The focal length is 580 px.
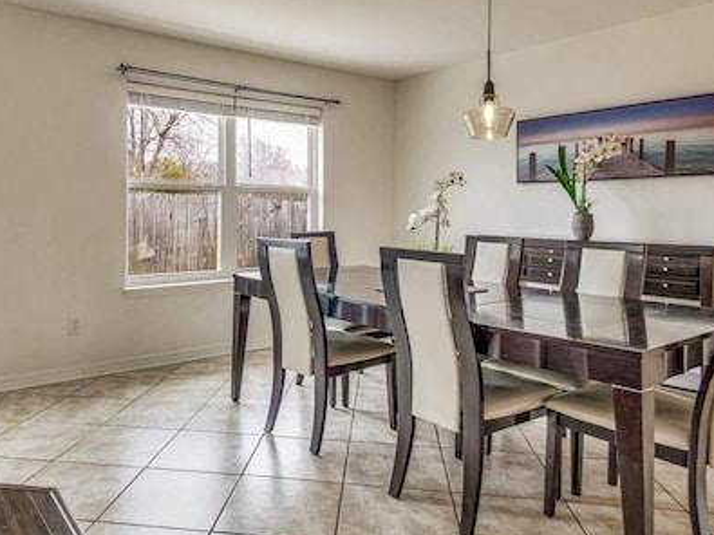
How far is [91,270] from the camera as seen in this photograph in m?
3.73

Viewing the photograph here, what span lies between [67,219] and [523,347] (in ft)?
9.75

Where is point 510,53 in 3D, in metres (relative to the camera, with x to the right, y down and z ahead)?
(1.17, -1.66, 4.52)

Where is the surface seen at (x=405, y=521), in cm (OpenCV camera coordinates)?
(17, 91, 215)

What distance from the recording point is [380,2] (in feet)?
11.1

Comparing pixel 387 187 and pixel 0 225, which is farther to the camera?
pixel 387 187

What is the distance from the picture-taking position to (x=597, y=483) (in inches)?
99.6

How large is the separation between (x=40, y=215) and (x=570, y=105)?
3685 millimetres

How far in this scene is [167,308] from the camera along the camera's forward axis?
4092 millimetres

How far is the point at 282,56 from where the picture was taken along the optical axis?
452 cm

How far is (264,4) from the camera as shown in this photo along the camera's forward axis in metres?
3.35

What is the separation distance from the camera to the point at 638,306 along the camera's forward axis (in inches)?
99.9

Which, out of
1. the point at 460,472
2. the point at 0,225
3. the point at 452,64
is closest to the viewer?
the point at 460,472

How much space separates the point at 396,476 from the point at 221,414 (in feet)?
4.02

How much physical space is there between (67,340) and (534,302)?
289cm

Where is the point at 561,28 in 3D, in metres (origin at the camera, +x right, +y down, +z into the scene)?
(1.36, -1.61, 3.95)

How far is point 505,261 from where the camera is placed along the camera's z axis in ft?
11.0

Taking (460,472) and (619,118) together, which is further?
(619,118)

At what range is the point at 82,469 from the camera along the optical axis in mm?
2422

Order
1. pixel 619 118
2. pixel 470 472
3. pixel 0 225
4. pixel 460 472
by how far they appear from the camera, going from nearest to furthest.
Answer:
pixel 470 472 < pixel 460 472 < pixel 0 225 < pixel 619 118

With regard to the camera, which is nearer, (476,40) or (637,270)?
(637,270)

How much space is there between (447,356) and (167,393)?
2.06 metres

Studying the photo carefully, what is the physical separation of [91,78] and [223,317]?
6.35ft
